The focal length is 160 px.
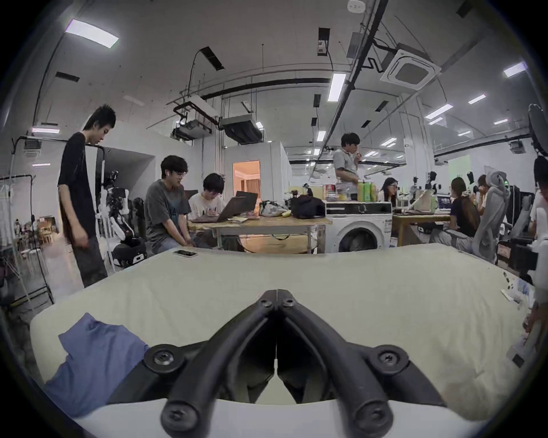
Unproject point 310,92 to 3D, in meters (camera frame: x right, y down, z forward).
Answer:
(1.406, -4.911, 4.942)

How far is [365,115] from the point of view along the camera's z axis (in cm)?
607.9

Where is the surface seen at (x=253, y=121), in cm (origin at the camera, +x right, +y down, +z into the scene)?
(-68.8, -320.0, 462.5)

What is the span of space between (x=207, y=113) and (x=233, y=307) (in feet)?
16.246

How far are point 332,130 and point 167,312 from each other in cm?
719.2

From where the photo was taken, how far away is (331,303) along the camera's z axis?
430mm

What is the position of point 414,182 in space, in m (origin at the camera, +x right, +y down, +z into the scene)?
(4.442, -1.163, 3.797)

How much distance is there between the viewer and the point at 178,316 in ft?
1.154

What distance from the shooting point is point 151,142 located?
11.173ft

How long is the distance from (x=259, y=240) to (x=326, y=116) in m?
7.481

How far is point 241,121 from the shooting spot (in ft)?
14.380

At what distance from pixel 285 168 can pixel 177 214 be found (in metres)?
5.956

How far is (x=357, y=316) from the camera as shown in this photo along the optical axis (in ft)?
1.162

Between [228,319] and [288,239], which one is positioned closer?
[228,319]

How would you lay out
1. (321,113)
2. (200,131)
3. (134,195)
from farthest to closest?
(321,113), (200,131), (134,195)

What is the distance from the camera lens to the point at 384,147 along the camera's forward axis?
649.9cm

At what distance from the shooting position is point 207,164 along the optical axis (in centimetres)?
553.0

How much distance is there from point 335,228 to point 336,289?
0.742 m

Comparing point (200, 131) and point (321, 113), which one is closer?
point (200, 131)

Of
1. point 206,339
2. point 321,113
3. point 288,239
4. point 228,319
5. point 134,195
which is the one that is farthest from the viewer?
point 321,113

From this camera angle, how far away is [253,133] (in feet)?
16.907

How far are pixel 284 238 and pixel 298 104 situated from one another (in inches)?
260.08

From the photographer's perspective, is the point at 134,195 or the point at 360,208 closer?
the point at 360,208
